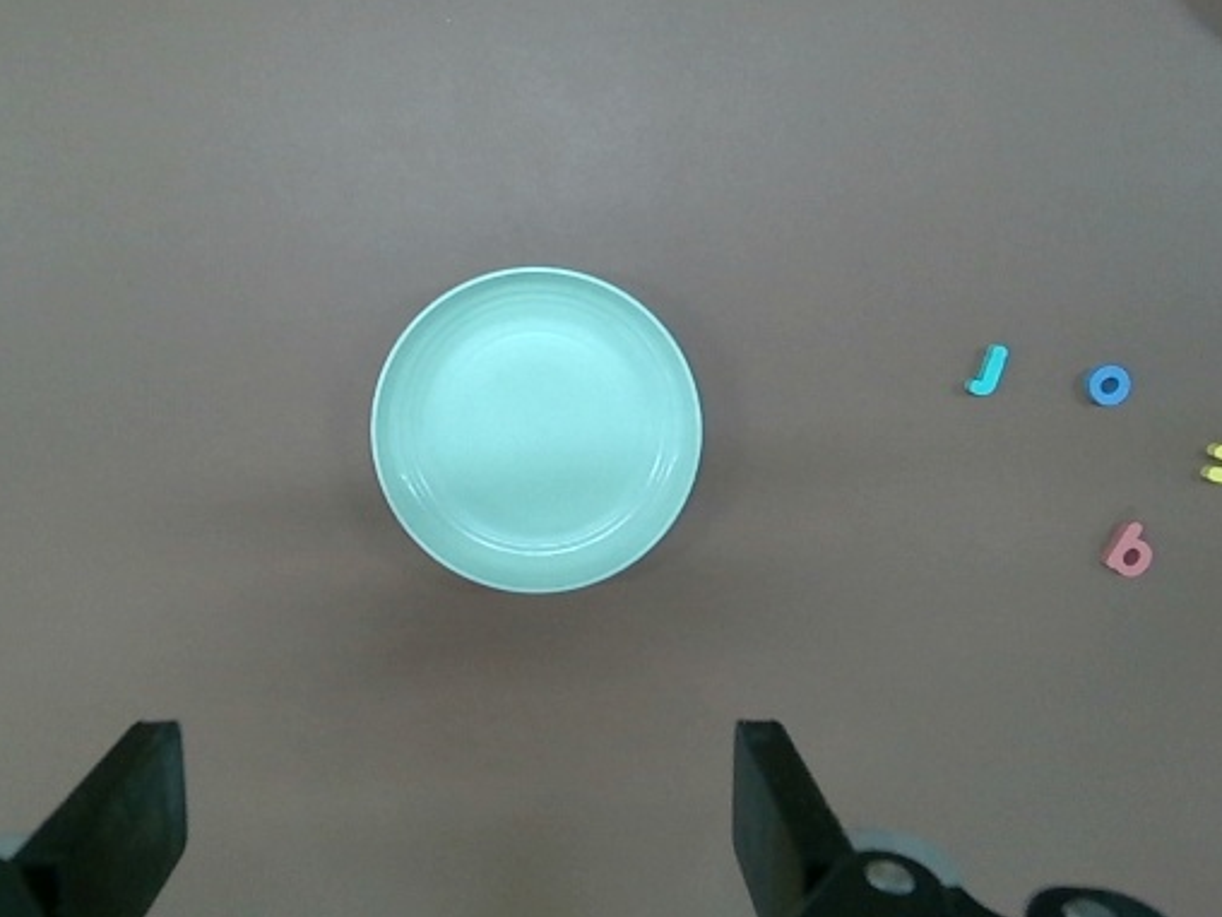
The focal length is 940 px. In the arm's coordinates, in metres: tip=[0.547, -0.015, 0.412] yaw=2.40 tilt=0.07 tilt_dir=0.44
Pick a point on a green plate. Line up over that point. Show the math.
Green plate: at (537, 403)
Where the gripper would land: (522, 385)
Error right in the picture ≈ 0.009 m
Error up in the picture ≈ -0.011 m
Picture right, in the arm's axes = (cos(yaw), sin(yaw)) = (cos(2.40), sin(2.40)) = (-0.737, 0.675)
Picture up, in the arm's axes = (-sin(yaw), cos(yaw)) = (-0.675, -0.737)
Move = error right × picture right + error up × picture up = 0.009 × (-0.737, 0.675) + (-0.011) × (-0.675, -0.737) = (0.001, 0.014) m
Goal = tip + move = (0.547, -0.015) + (0.001, 0.014) = (0.548, -0.001) m
Distance to move = √(0.001² + 0.014²) = 0.014 m
Lined up before moving (within 0.02 m)? 0.014 < 0.02, so yes
